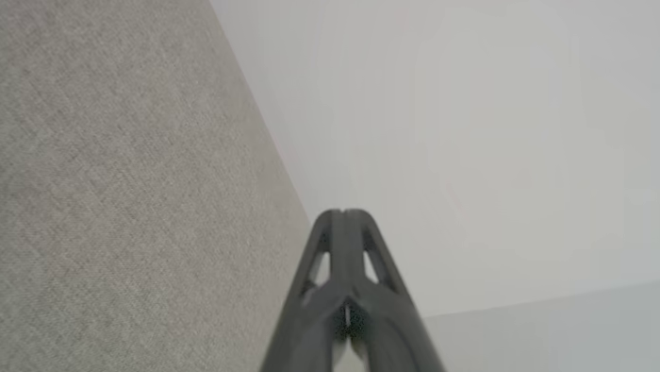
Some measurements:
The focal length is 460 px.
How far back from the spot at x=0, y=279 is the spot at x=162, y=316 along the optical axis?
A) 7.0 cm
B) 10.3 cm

A

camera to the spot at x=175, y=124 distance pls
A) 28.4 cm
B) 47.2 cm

A

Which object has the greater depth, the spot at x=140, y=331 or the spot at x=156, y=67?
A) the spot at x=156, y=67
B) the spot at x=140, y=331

A

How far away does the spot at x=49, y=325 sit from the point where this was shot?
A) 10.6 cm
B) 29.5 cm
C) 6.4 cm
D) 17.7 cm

D

